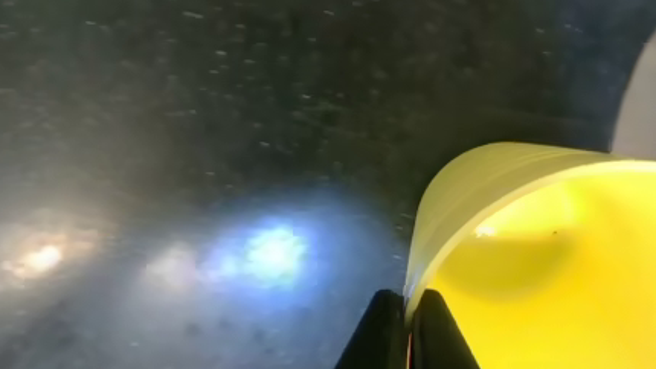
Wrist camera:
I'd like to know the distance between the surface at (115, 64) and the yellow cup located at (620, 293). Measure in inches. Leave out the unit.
6.1

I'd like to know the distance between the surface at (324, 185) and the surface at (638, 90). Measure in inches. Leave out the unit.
4.9

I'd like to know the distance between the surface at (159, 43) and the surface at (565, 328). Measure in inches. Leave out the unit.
5.6

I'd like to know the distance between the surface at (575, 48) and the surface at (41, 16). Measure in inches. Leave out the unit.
6.4

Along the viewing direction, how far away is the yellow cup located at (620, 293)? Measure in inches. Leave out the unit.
5.4

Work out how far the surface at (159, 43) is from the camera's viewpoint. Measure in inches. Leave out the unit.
5.5

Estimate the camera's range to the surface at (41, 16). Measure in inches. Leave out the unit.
5.2

